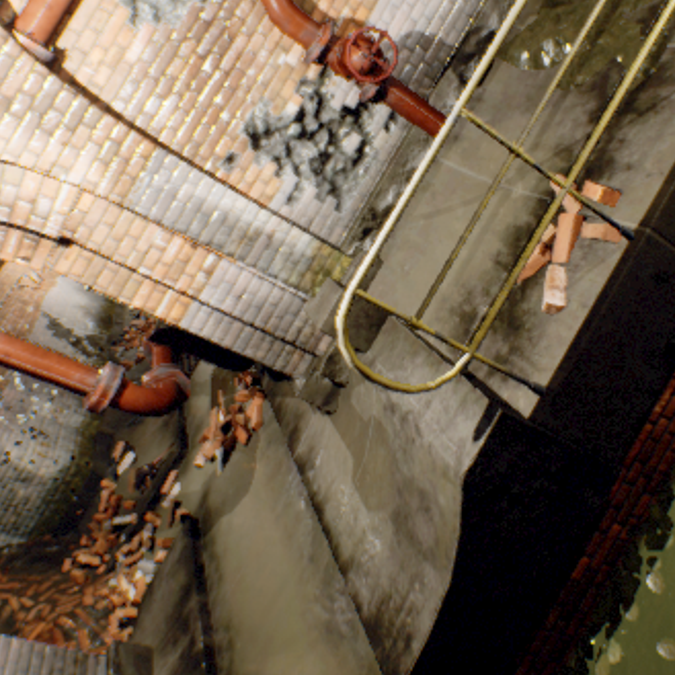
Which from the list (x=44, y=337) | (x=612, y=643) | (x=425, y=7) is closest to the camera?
(x=612, y=643)

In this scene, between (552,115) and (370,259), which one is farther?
(552,115)

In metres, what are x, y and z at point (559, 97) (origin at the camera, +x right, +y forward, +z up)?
(1.62, 4.42, 1.76)

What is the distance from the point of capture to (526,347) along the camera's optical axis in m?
3.90

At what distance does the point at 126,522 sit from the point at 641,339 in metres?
8.27

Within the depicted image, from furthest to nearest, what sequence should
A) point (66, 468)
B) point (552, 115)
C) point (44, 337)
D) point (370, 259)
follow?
point (44, 337), point (66, 468), point (552, 115), point (370, 259)

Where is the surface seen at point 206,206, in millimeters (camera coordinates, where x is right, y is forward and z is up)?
(-915, 4817, 977)

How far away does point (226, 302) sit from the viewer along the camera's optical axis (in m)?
5.19

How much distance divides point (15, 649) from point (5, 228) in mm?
3755

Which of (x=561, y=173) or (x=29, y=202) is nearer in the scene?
(x=561, y=173)

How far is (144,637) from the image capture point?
7291mm

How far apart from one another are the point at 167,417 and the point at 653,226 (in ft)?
29.2

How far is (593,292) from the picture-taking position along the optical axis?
3.56 metres

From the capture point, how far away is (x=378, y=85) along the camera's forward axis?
475 cm

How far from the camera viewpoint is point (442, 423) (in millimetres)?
3863

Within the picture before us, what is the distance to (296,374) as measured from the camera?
5711 millimetres

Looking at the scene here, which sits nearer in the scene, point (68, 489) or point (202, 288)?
point (202, 288)

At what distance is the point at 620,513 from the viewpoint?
4.06m

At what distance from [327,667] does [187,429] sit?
5.72 m

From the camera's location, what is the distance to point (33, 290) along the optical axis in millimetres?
16924

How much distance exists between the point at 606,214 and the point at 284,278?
2.48 m

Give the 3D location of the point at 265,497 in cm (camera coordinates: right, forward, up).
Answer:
(-63, 679, -149)

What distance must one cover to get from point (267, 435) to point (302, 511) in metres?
1.57
